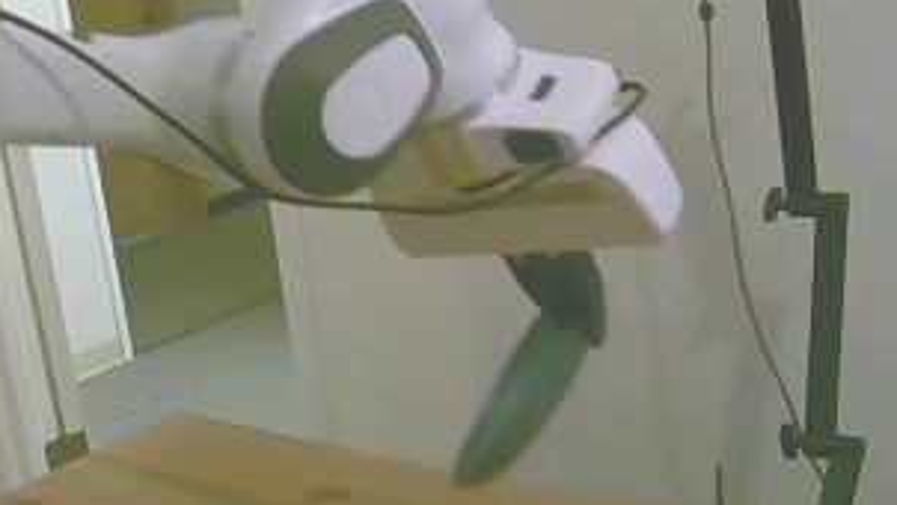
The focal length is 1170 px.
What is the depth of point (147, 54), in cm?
64.7
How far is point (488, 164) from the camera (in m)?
0.65
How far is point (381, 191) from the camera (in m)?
0.75
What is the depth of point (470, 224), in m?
0.73
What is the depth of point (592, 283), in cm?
75.1
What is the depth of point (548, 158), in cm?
63.5
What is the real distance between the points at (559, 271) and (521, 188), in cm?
7.4
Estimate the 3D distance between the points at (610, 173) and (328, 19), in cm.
17.7
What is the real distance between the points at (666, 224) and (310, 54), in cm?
22.9
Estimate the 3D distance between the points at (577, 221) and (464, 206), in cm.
7.7
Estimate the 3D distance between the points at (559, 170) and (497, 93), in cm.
5.5
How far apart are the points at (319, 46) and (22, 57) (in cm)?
15.1
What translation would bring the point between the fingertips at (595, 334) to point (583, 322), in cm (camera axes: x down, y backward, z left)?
-0.9, 2.2, 1.2
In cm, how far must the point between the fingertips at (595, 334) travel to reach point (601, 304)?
2.7
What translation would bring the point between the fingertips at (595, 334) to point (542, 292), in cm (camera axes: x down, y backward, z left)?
-2.8, 2.4, 4.0
